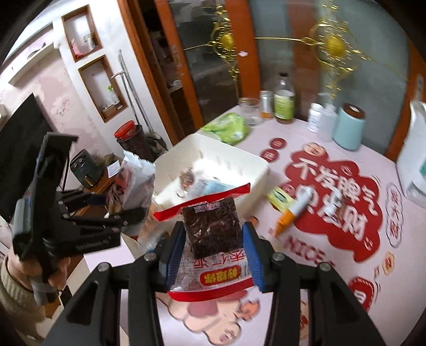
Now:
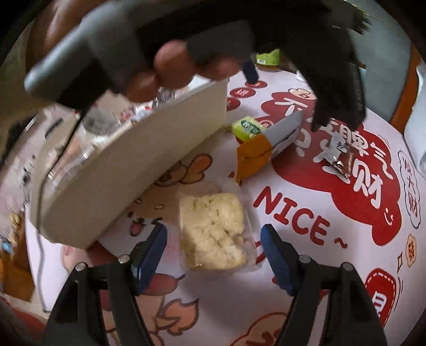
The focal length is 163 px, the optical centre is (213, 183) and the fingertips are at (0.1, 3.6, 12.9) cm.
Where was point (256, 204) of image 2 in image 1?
[285, 246]
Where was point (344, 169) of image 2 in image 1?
[337, 218]
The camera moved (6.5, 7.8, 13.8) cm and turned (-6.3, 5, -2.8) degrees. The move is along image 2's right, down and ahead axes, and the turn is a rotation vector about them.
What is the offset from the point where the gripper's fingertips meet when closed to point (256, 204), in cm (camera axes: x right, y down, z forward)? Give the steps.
Match in image 1: (285, 246)
Lens distortion: too large to triangulate
Estimated depth: about 17.1 cm
Right of the camera: about 4.7 cm
Down from the camera: about 2.3 cm
From the fingertips = (right, down, depth) - fingertips = (4.7, 2.3, 17.1) - (0.1, 3.6, 12.9) = (4.6, -1.3, 4.2) cm
Between the fingers? no
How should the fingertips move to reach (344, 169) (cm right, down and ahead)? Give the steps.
Match in image 1: (337, 218)
Lens distortion: too large to triangulate
Estimated depth: about 17.1 cm
Right of the camera: about 18.2 cm
Down from the camera: about -1.8 cm
From the fingertips = (right, down, depth) - fingertips = (18.2, -1.8, 17.1) - (0.1, 3.6, 12.9) = (18.1, -5.4, 4.2) cm
Between the fingers? no
